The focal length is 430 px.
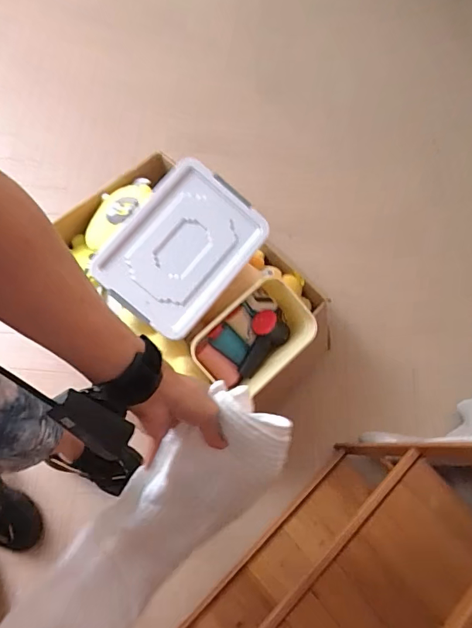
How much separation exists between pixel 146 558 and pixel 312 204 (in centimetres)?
119.7

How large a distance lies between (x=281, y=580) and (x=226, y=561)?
141 mm

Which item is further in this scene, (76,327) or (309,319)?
(309,319)

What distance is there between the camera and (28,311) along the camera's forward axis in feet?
1.052

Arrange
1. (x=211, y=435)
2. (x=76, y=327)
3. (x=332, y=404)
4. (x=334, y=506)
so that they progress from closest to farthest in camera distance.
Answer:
1. (x=76, y=327)
2. (x=211, y=435)
3. (x=334, y=506)
4. (x=332, y=404)

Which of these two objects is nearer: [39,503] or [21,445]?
[21,445]

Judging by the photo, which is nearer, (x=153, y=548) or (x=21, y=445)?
(x=21, y=445)

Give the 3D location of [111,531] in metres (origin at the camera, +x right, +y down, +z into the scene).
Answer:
(-0.211, 0.369, 0.731)

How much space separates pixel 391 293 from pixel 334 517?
0.772 meters

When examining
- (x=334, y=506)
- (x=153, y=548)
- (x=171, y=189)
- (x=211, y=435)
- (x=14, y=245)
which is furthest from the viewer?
(x=334, y=506)

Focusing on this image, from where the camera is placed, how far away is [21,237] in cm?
30.0

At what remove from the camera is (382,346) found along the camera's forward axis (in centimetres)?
142.1

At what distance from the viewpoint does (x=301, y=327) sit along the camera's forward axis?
3.019ft

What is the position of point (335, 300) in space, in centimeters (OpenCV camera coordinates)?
(34.5, -4.6, 150.0)

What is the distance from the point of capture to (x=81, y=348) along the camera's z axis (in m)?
0.350

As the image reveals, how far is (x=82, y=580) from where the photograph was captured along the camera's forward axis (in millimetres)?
732

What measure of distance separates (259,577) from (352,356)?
2.382 feet

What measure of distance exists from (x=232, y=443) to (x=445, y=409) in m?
1.038

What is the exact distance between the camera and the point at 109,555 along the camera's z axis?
75.8 cm

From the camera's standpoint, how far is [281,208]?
1.496 metres

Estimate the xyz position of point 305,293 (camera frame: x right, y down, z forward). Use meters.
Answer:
(0.173, -0.050, 1.072)

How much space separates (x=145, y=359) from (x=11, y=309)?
4.55 inches

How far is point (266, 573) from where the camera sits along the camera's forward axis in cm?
101.0
